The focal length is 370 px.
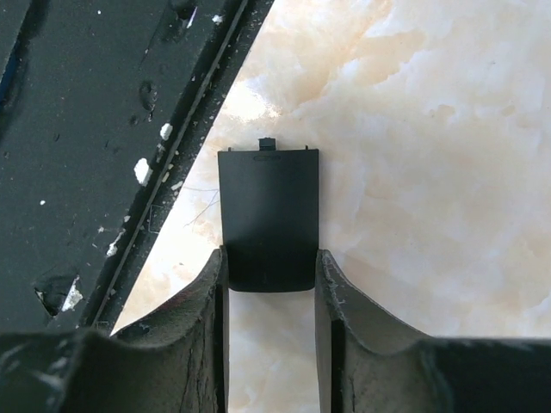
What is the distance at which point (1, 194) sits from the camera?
149 millimetres

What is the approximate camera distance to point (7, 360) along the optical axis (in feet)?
0.107

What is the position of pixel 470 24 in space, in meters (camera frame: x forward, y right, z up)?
(0.133, 0.071, 0.066)

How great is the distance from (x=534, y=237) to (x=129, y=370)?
0.158m

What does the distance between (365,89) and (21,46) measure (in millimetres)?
126

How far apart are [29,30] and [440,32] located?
5.84 inches

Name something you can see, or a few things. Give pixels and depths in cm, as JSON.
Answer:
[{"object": "table", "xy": [481, 172], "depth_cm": 14.2}, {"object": "small black battery cover", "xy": [269, 206], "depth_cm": 14.2}, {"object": "black base rail", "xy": [51, 128], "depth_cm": 14.4}]

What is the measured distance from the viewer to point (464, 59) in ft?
0.442

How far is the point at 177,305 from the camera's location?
93mm

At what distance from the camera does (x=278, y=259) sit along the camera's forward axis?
0.481 feet

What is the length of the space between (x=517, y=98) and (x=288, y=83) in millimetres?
86

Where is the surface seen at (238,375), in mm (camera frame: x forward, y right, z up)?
(163, -16, -74)

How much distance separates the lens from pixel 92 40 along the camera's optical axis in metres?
0.137

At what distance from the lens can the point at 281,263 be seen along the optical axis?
5.78 inches

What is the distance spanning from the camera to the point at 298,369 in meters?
0.161
